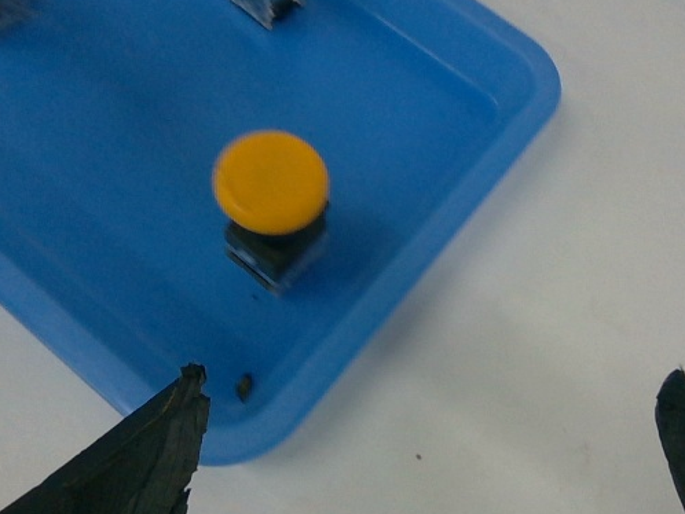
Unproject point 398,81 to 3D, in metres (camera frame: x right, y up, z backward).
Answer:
(0.031, 0.096, -0.302)

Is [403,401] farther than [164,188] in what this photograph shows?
No

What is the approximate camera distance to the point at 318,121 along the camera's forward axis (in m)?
0.29

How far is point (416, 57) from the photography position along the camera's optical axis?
0.31 metres

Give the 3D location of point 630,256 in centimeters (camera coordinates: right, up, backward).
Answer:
(14.9, 0.0, -27.3)

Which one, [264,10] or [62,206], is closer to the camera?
[62,206]

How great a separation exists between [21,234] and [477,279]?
0.685ft

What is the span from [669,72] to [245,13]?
0.26 m

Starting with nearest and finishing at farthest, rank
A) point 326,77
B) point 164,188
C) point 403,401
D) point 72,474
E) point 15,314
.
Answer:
point 72,474, point 15,314, point 403,401, point 164,188, point 326,77

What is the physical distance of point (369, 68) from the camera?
30.4 cm

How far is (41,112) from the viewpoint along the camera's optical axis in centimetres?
27.9

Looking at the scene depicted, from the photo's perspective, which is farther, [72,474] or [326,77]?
[326,77]

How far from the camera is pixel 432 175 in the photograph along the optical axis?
0.923 feet

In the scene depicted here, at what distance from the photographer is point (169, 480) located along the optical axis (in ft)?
0.28

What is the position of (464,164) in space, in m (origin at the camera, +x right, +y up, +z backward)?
(0.063, 0.048, -0.281)

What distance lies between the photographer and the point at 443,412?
23.8cm

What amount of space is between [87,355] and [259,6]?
0.20m

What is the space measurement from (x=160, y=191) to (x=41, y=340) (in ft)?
0.29

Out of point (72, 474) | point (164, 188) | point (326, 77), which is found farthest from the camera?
point (326, 77)

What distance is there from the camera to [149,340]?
0.24m

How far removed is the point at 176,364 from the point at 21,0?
0.20 m

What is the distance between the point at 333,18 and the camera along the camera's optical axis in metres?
0.31

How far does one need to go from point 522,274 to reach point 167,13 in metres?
0.23
